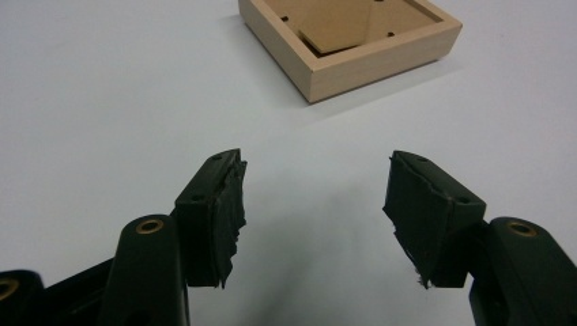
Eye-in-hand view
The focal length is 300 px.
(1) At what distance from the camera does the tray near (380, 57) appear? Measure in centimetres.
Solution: 19.0 centimetres
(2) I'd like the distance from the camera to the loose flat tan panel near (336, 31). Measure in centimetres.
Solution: 19.3 centimetres
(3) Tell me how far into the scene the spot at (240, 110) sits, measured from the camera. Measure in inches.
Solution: 7.6 inches
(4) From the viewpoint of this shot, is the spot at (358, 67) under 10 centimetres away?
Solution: no
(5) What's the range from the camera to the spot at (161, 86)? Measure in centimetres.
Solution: 20.7 centimetres
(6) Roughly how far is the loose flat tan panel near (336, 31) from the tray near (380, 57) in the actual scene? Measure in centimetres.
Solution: 3.3 centimetres
